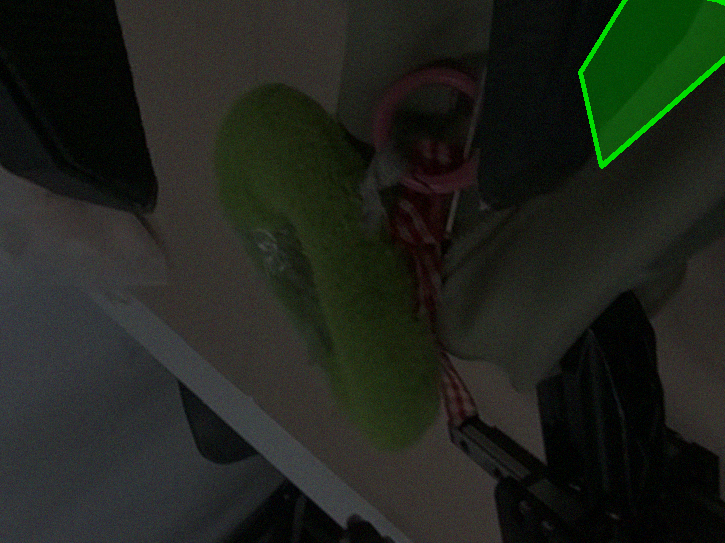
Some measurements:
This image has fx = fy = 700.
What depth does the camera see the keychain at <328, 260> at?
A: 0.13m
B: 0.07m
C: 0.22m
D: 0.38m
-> A: 0.13m
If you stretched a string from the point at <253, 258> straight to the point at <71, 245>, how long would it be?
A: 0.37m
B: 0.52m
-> B: 0.52m
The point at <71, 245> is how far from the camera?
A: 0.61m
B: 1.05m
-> A: 0.61m
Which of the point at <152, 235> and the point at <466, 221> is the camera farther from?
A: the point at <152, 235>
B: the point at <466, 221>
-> A: the point at <152, 235>
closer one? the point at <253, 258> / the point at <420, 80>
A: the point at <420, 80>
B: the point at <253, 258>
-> A: the point at <420, 80>
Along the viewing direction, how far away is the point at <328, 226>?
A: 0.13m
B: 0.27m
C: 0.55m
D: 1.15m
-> A: 0.13m
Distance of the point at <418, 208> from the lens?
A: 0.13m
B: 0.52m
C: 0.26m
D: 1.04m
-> A: 0.13m
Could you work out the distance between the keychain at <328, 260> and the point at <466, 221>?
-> 0.03m
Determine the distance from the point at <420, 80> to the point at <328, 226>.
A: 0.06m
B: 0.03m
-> B: 0.03m
